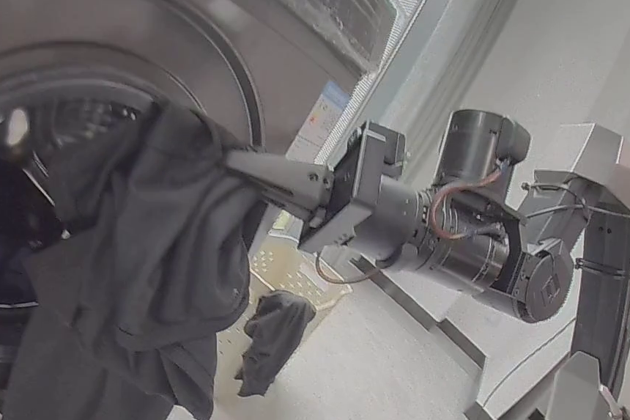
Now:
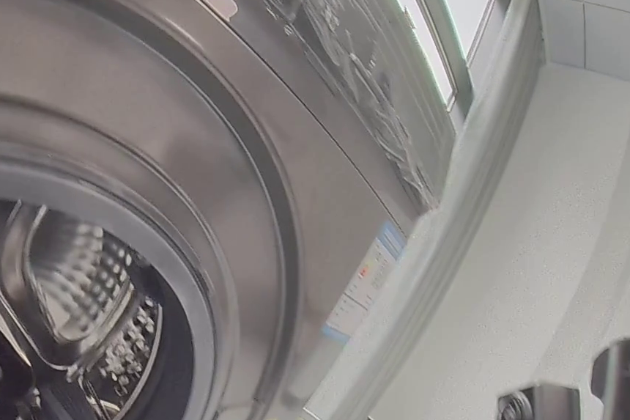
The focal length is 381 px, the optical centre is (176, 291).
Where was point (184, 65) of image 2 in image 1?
[170, 6]
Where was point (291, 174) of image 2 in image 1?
[246, 60]
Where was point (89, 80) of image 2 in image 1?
[114, 25]
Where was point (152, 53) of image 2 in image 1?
[150, 2]
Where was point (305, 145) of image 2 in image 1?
[256, 40]
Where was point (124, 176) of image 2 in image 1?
[139, 77]
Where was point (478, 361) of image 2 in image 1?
hidden
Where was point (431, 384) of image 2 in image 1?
hidden
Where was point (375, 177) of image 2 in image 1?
[315, 54]
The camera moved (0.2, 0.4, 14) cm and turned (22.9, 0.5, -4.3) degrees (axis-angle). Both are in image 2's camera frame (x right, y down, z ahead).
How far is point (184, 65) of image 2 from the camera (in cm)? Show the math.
Same point in image 1: (170, 6)
Lens distortion: too large to triangulate
Depth ≈ 15.5 cm
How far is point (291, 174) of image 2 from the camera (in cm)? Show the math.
Same point in image 1: (246, 60)
Lens distortion: too large to triangulate
Depth ≈ 21.2 cm
